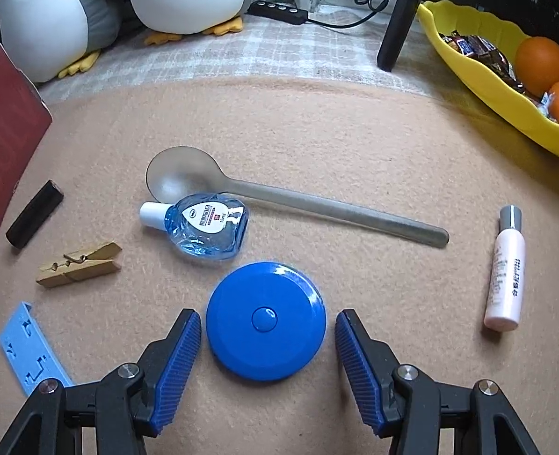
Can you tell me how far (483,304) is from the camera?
0.407 feet

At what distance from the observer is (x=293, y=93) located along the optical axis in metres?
0.190

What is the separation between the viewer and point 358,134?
17.2 cm

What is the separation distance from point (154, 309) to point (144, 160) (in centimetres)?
9.5

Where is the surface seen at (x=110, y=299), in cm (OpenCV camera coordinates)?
(-8.9, 3.7, 13.0)

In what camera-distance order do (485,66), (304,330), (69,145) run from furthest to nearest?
(69,145) → (485,66) → (304,330)

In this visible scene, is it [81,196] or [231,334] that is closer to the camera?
[231,334]

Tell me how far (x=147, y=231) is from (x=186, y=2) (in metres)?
0.214

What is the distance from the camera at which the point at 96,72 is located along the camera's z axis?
9.14 inches

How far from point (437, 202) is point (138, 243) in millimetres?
170

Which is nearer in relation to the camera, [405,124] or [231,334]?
[231,334]

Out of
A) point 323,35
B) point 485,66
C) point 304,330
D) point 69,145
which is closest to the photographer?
point 304,330

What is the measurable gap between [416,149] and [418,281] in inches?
3.42

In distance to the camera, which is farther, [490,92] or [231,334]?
[490,92]

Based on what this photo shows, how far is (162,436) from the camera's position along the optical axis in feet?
0.331

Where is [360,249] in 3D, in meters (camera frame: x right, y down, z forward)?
(0.041, 0.011, 0.140)

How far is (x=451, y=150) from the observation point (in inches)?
6.60

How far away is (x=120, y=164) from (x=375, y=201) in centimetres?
16.1

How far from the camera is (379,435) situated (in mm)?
60

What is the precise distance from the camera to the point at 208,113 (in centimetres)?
18.4

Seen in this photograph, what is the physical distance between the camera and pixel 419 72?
207 millimetres

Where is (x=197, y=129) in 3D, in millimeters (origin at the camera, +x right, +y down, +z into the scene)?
(-53, -65, 178)

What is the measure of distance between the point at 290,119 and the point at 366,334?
5.44 inches
